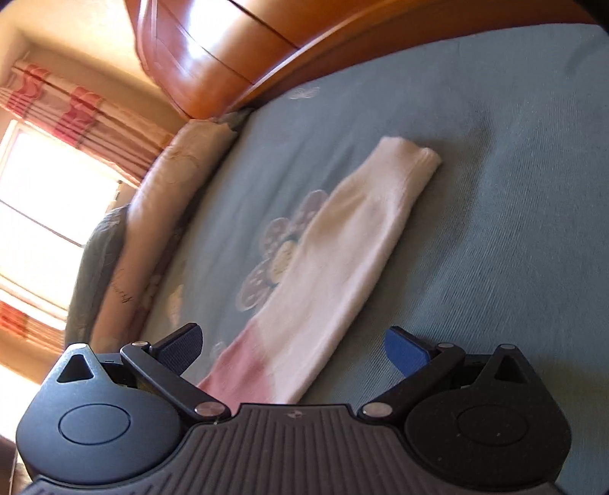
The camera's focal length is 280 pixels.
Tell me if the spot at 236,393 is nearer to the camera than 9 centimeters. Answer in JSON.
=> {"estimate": false}
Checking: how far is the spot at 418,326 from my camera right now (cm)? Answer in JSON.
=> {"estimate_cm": 12.3}
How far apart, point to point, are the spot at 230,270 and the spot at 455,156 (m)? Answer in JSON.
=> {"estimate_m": 0.282}
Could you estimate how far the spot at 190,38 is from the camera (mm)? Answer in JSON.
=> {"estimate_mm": 497}
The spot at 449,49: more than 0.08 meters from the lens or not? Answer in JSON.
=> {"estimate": true}
